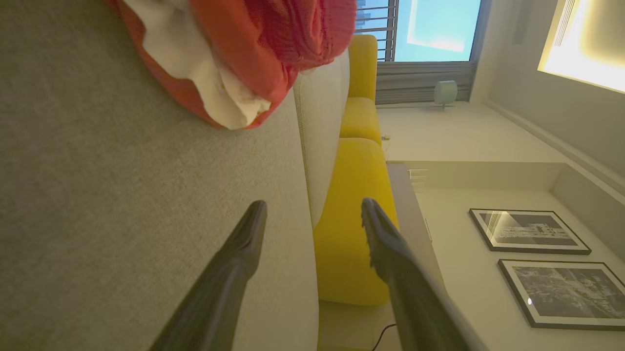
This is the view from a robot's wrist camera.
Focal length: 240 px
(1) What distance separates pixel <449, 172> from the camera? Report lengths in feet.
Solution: 6.8 ft
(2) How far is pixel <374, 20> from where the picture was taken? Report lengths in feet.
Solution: 11.2 ft
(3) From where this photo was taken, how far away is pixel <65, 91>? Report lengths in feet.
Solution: 0.3 ft
